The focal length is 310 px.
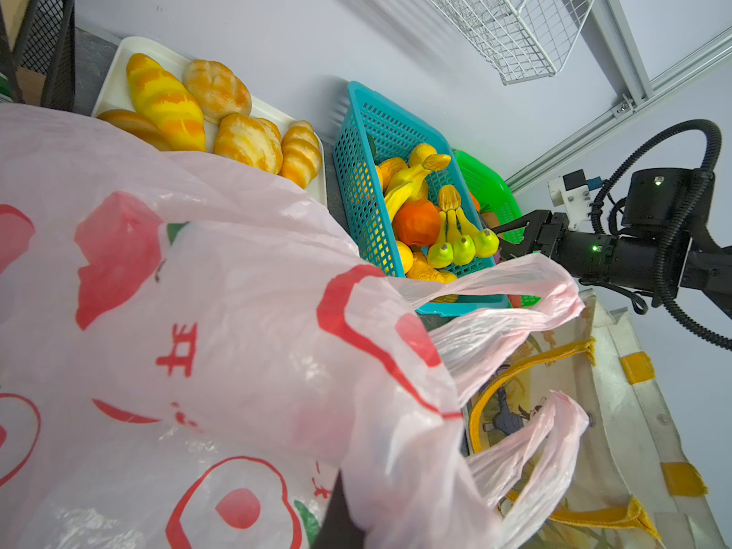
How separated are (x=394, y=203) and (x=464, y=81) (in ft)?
0.876

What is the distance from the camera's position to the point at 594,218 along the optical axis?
1.304 ft

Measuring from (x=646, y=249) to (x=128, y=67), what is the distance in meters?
0.593

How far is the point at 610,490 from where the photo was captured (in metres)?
0.313

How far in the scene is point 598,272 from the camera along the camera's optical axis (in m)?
0.374

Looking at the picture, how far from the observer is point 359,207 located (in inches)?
17.01

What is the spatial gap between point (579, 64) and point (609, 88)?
12.2 centimetres

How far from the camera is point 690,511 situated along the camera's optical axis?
37.2 centimetres

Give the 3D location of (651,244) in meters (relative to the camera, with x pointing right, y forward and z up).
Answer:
(0.315, 0.343, 0.031)

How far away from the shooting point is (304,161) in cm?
43.0

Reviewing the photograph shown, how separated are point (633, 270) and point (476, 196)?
0.483 meters

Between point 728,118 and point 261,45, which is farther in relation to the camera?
point 728,118

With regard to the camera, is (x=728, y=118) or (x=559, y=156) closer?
(x=728, y=118)

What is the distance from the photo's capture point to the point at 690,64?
1.916 feet

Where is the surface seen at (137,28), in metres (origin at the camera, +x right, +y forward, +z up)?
(-0.283, 0.373, 0.285)

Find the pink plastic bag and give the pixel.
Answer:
(204, 333)

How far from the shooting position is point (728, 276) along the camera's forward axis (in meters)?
0.290

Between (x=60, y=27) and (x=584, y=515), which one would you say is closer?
(x=60, y=27)
